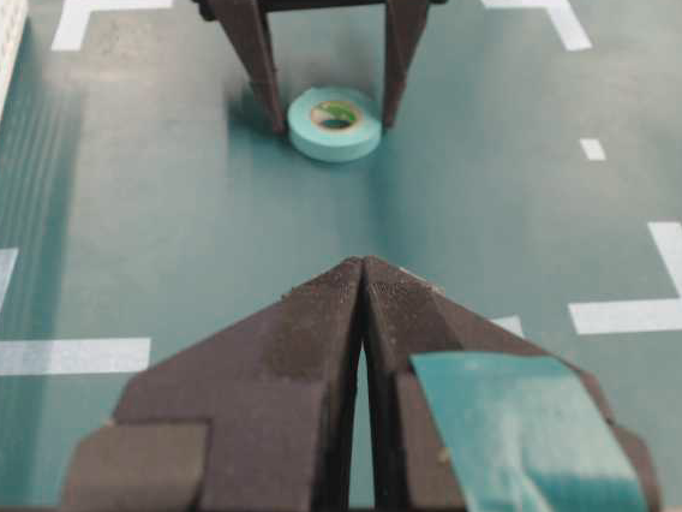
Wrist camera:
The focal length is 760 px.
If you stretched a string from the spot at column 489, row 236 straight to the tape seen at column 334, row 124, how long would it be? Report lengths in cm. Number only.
11.1
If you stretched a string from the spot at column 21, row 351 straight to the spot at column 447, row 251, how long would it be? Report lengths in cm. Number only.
20.0
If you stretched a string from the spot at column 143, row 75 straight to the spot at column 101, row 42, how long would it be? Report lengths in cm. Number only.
4.5
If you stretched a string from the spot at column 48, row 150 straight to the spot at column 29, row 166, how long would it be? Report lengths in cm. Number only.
1.5
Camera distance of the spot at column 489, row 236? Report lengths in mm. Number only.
384
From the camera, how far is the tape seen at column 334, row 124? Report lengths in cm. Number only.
42.9
